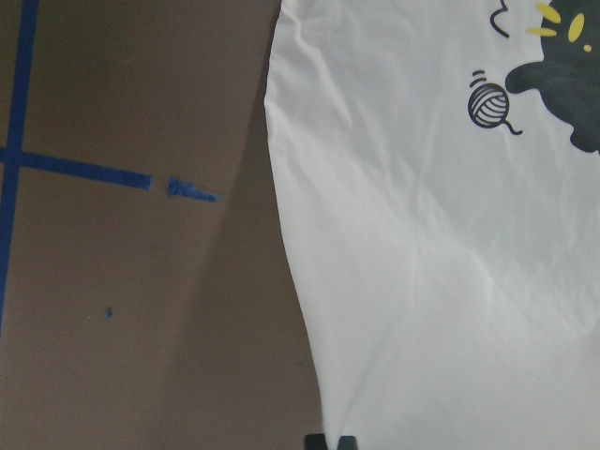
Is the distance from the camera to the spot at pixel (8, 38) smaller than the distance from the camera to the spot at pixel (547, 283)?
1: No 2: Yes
2
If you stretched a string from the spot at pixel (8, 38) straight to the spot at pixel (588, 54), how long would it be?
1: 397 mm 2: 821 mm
1
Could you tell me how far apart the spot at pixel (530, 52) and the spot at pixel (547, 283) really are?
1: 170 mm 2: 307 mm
1
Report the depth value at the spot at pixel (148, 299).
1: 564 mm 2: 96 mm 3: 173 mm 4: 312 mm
4
